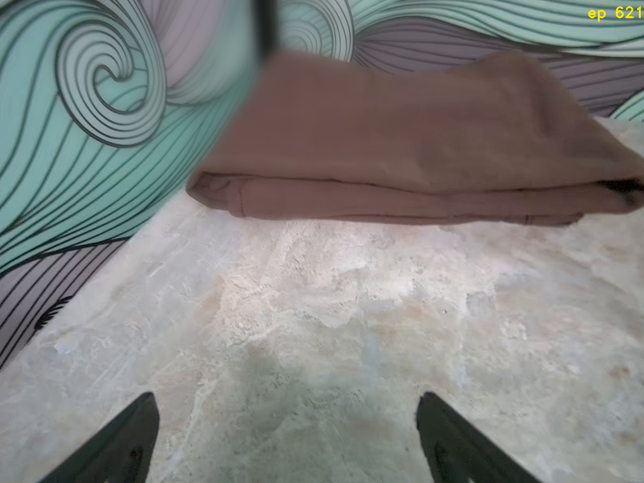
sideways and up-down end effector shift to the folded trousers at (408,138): right 0.12 m / up 0.06 m
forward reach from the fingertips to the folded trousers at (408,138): 0.21 m
